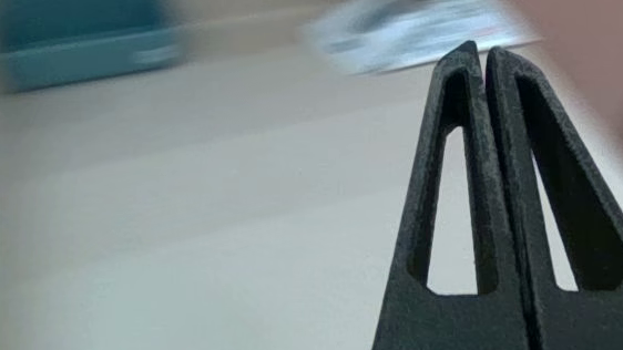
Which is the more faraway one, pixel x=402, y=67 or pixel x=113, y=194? pixel x=402, y=67
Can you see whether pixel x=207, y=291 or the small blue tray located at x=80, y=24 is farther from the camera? small blue tray located at x=80, y=24
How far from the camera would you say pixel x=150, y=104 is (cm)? 52.0
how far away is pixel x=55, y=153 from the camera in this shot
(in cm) 48.8
